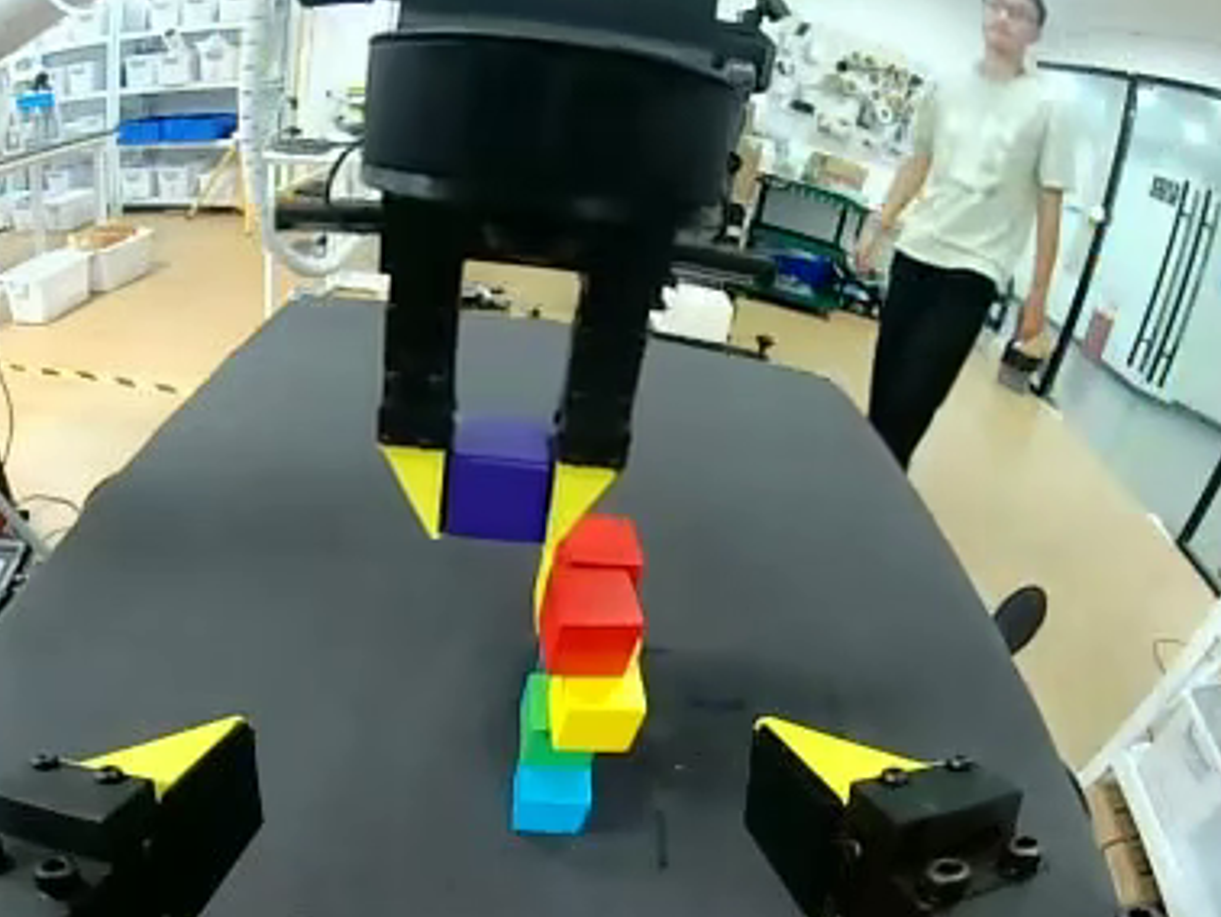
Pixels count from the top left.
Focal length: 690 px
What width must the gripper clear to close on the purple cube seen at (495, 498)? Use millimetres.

~30 mm

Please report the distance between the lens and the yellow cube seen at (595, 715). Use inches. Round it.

~9 in

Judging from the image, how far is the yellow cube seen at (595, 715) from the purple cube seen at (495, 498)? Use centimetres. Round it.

~9 cm

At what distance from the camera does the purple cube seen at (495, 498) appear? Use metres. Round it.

~0.21 m

